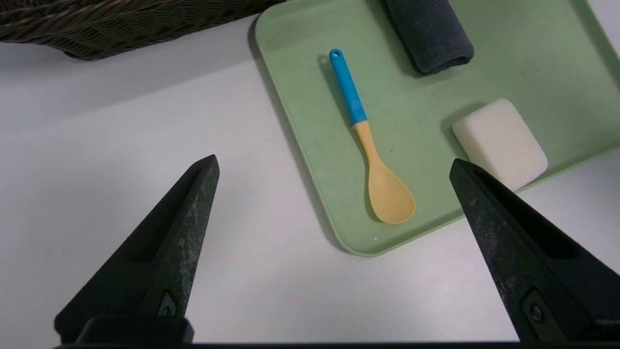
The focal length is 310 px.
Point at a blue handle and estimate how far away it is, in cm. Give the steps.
Pixel: (336, 57)
Edge pixels: (334, 49), (359, 121)
Size in the image = √((359 - 334)² + (121 - 49)²) = 76 px
True size ≈ 7.8 cm
Distance = focal length × true size / size in the image = 310 × 7.8 / 76 = 31.8 cm
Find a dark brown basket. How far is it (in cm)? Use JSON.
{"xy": [149, 20], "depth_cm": 25.8}
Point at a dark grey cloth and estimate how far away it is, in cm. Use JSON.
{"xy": [431, 33], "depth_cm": 29.5}
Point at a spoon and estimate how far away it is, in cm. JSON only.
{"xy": [393, 202], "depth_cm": 29.6}
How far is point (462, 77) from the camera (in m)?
0.337
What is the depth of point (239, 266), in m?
0.280
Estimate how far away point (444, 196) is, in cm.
31.1
